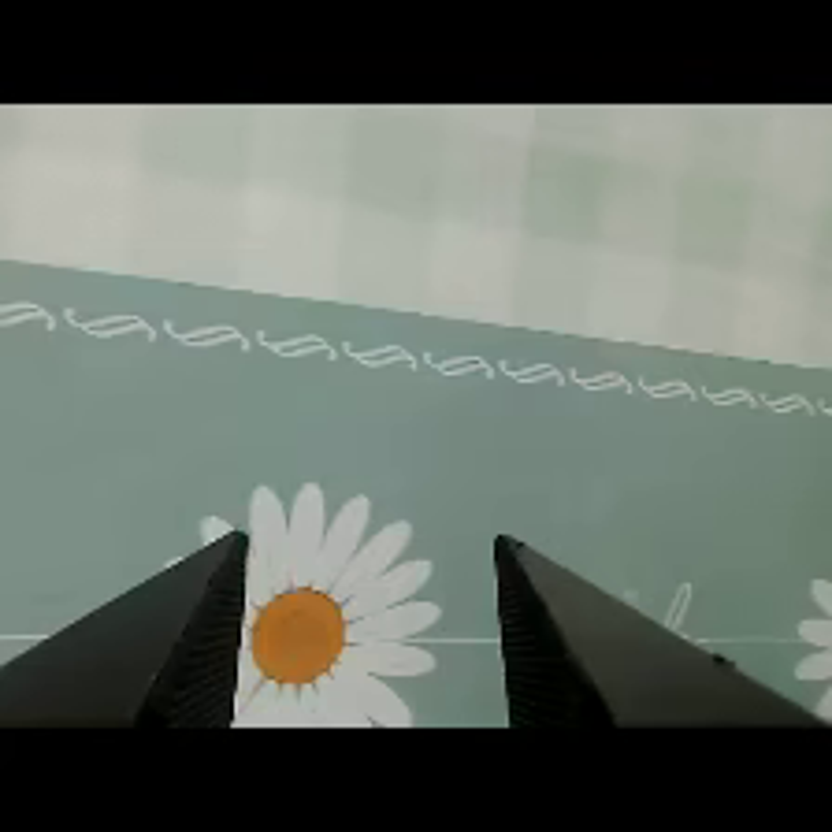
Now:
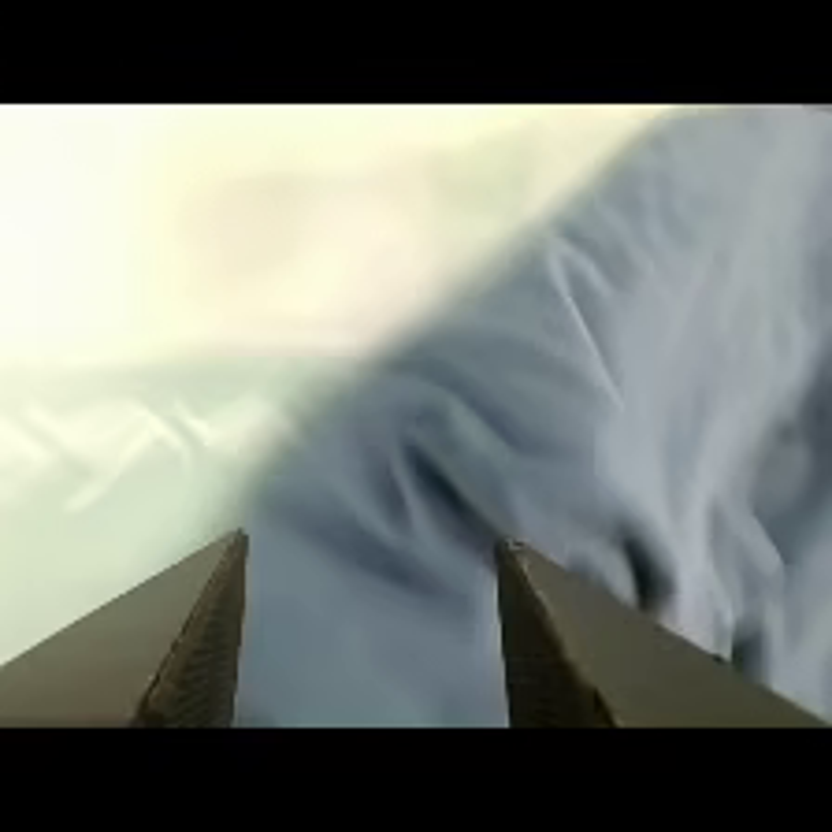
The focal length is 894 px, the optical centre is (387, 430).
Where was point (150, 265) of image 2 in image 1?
[306, 236]
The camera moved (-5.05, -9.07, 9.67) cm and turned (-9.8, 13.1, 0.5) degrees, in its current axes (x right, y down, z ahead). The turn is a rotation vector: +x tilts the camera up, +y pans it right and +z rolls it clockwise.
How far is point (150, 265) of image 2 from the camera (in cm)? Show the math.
Match in image 1: (306, 236)
Lens distortion: small
With the camera's turn undone = (306, 236) rotated by (9.8, -13.1, -0.5) degrees = (78, 54)
Shift in y = 54 - 265 = -211 px
Pixels from centre = 54 - 430 = -376 px
Depth = (focal length * move down - pixels from centre * move ahead) / shift = (894 * (-9.07) - (-376) * 9.67) / (-211) = (-8108.58 - (-3635.92)) / (-211) = -4472.66 / (-211) = 21.2 cm
